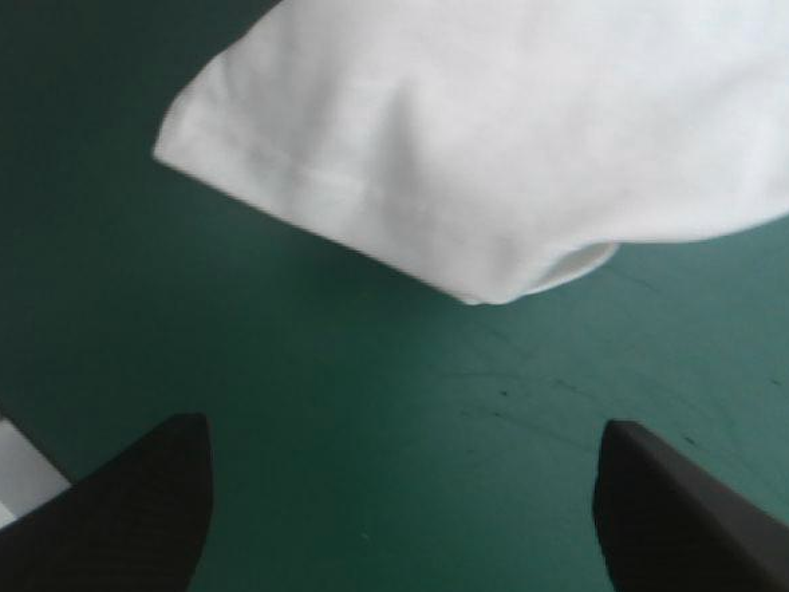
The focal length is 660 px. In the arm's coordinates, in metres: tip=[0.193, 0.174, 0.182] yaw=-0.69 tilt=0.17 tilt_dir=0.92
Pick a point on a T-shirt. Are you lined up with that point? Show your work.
T-shirt: at (507, 146)
Going straight down, the gripper lands at: (403, 326)
Offset right in the image ≈ 0.031 m
Offset up in the image ≈ 0.060 m
Image right, in the arm's axes = (cos(yaw), sin(yaw)) = (cos(-0.69), sin(-0.69)) = (0.771, -0.637)
Image up, in the arm's axes = (-sin(yaw), cos(yaw)) = (0.637, 0.771)
Move = offset right × image right + offset up × image up = 0.031 × (0.771, -0.637) + 0.060 × (0.637, 0.771) = (0.062, 0.027) m
Goal = tip + move = (0.193, 0.174) + (0.062, 0.027) = (0.255, 0.201) m
Length of the move = √(0.062² + 0.027²) = 0.068 m
Lined up (within 0.02 m)? 0.068 ≥ 0.02, so no
